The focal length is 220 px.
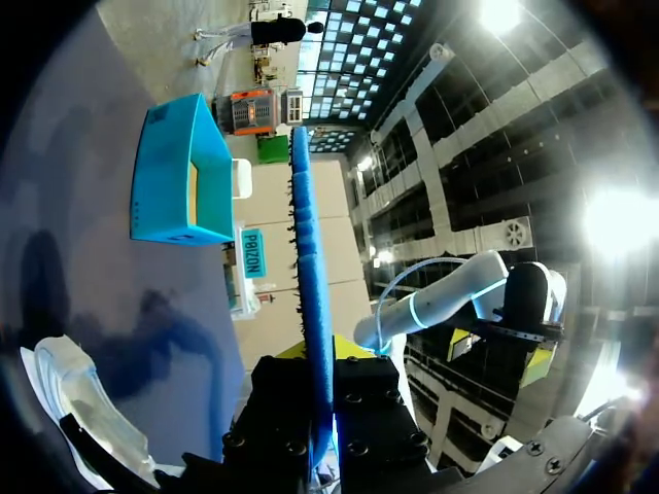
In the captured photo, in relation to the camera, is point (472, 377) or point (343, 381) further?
point (472, 377)

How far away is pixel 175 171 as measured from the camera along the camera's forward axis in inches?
11.91

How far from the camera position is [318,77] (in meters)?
5.249

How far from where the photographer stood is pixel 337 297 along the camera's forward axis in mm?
2267

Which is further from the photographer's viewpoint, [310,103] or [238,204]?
[310,103]

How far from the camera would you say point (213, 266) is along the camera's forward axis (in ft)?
2.651

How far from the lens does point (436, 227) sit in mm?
4965

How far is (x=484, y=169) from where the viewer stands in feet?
11.280

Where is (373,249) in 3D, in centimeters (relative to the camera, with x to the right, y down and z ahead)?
(165.9, -9.7, 780.0)

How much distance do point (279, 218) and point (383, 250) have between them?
17.993 feet

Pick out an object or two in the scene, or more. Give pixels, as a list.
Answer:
- shoe [65, 396]
- insole [309, 236]

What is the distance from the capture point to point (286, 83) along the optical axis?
5.196m

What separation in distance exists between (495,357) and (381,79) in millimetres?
8634

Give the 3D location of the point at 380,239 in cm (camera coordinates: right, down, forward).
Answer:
(185.1, -45.4, 747.0)

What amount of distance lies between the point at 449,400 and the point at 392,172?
7.323 metres

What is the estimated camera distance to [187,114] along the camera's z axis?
30.3 centimetres

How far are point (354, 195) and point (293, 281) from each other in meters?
6.231

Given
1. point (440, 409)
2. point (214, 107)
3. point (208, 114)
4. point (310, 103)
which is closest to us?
point (208, 114)
